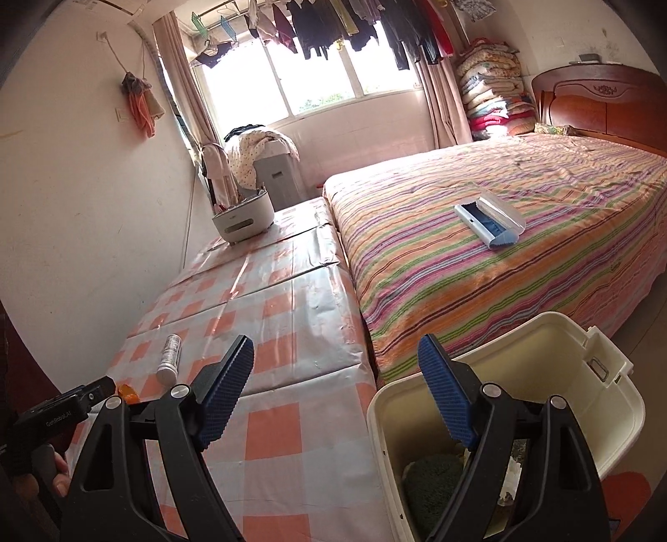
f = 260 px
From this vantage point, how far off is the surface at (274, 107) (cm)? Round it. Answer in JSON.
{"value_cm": 220}
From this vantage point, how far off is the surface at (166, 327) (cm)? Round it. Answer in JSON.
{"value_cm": 46}
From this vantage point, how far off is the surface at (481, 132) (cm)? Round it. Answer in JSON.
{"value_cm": 197}
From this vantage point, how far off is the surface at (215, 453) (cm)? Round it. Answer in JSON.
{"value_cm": 18}
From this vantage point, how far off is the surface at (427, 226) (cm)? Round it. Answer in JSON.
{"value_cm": 44}
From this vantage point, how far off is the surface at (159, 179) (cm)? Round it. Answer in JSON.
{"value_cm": 103}
